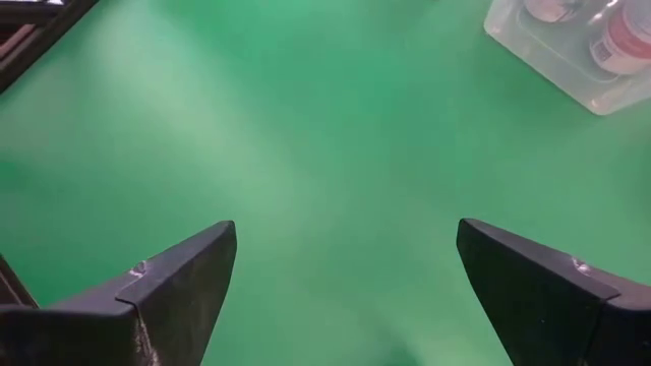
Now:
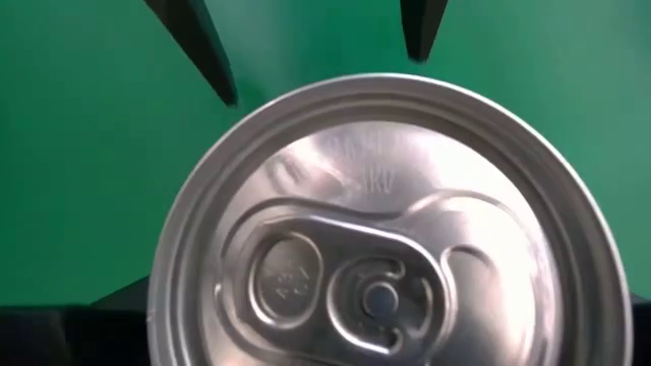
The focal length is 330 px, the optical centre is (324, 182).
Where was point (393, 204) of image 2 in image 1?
out of view
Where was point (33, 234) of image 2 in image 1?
out of view
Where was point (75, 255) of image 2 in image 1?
out of view
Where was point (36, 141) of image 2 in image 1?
out of view
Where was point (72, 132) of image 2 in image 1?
out of view
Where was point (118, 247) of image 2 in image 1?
out of view
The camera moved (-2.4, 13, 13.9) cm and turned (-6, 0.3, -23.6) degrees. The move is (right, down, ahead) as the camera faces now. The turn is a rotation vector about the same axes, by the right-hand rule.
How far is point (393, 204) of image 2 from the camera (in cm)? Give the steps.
Same point in image 1: out of view, so can't triangulate
Depth by eye ~ 7.0 cm
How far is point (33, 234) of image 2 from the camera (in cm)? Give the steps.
Same point in image 1: out of view, so can't triangulate
Depth by eye ~ 16.1 cm
